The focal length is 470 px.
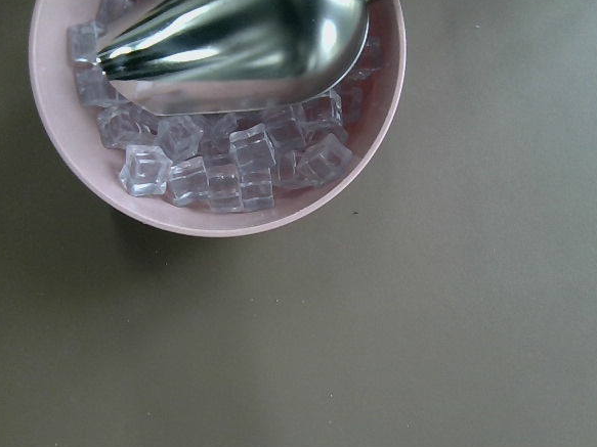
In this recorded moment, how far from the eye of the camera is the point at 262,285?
1.128 feet

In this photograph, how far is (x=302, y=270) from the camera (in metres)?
0.34

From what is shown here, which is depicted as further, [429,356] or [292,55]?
[429,356]

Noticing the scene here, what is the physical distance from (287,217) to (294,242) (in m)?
0.10

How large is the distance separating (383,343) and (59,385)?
23.6 cm

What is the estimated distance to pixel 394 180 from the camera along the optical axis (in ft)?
1.14

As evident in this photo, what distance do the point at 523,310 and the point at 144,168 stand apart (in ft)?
0.91

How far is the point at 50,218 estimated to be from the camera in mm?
345

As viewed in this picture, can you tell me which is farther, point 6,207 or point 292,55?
point 6,207

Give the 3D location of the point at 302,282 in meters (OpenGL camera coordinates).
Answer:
(0.003, -0.043, -0.344)

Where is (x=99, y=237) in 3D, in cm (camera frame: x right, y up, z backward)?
(-14.4, -1.0, -34.5)

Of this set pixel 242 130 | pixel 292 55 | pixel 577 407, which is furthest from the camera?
pixel 577 407

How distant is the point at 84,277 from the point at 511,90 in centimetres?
34.1

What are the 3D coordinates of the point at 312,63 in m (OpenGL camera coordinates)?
(0.007, 0.083, -0.248)

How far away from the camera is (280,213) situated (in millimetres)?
268

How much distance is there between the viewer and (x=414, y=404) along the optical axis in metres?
0.34

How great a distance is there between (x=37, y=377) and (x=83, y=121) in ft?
0.63

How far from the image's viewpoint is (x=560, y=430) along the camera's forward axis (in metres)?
0.34

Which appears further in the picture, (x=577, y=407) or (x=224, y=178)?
(x=577, y=407)

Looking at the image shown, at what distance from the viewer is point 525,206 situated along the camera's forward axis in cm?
34.5

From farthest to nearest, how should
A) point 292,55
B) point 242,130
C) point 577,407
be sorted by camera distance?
point 577,407
point 242,130
point 292,55

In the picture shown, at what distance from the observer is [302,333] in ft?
1.12

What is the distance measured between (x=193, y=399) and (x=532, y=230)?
0.28m
